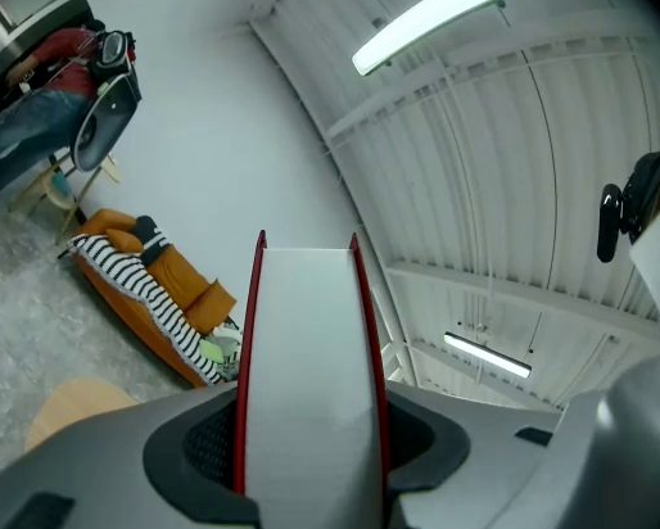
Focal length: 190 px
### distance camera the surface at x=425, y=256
2.25 metres

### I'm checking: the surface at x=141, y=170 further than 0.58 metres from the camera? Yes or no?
yes

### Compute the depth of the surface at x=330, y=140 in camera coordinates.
2.03 metres

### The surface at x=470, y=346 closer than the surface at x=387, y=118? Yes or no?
no

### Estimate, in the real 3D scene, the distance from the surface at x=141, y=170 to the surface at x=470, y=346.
3.83 metres

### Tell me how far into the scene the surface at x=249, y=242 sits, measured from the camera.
1.86 metres

